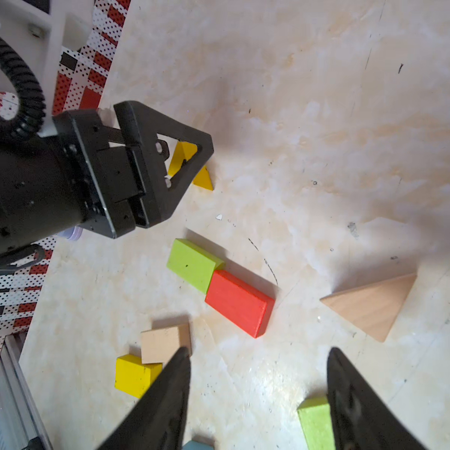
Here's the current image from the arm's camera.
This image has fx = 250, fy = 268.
**Question:** Were the red block at 235,299 swapped with the tan triangle, would the red block at 235,299 move toward the left side of the frame?
**Answer:** no

**Question:** To make the red block at 235,299's bounding box enclose the tan triangle as well, do you extend it on the right or left side?
**Answer:** right

**Question:** In top-left-origin pixel coordinates, would checking whether the y of the yellow block at 135,377 exceeds the y of the tan triangle return true?
**Answer:** yes

**Question:** Which of the yellow block at 135,377 or the tan triangle could the wrist camera touch with a longer straight move?
**Answer:** the yellow block

**Question:** Adding atmospheric haze in post, where far objects fade toward gray, which of the red block at 235,299 or the tan triangle would fade more toward gray?
**Answer:** the red block

